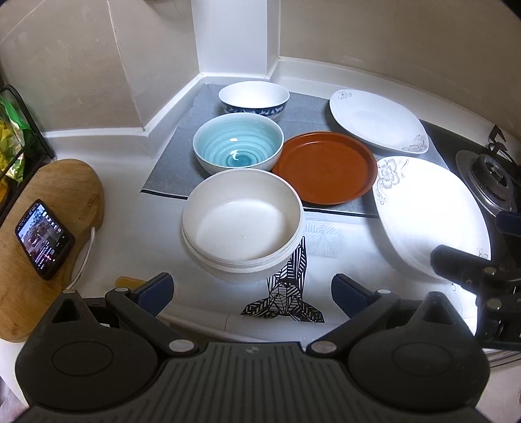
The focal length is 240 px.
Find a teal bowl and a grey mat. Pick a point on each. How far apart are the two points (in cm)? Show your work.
Teal bowl: at (238, 146), depth ~ 35.5 cm
Grey mat: at (176, 162), depth ~ 35.0 cm
Difference across the image ~ 9.7 cm
Depth difference = 35.5 - 35.0 = 0.5 cm
Straight-line distance = sqrt(difference across the image**2 + depth difference**2) = sqrt(9.7**2 + 0.5**2) = 9.7 cm
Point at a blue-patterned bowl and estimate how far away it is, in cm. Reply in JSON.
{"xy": [254, 97], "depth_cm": 40.8}
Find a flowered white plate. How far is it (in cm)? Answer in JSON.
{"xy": [427, 214], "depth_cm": 28.9}
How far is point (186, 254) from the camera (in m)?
0.267
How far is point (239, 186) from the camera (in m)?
0.287
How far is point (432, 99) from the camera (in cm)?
45.8
